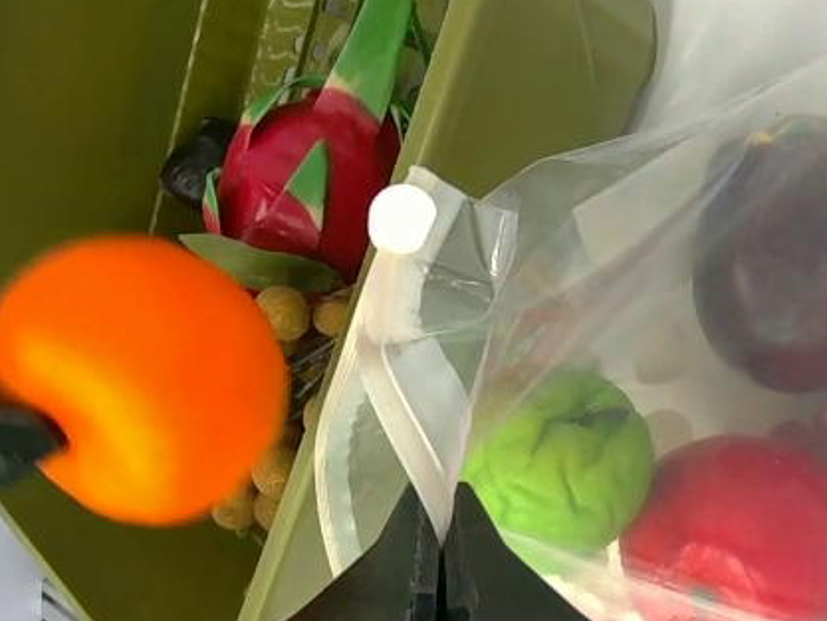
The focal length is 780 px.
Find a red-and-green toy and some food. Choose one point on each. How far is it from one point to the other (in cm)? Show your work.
Red-and-green toy: at (312, 153), depth ≈ 33.2 cm
Food: at (748, 526), depth ≈ 24.7 cm
Gap in the image plane ≈ 21.2 cm
Depth gap = 33.2 − 24.7 = 8.5 cm
Distance = √(gap in the image plane² + depth gap²) = √(21.2² + 8.5²) = 22.8 cm
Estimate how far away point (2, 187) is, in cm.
39.6
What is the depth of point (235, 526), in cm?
38.1
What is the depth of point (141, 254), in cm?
19.0
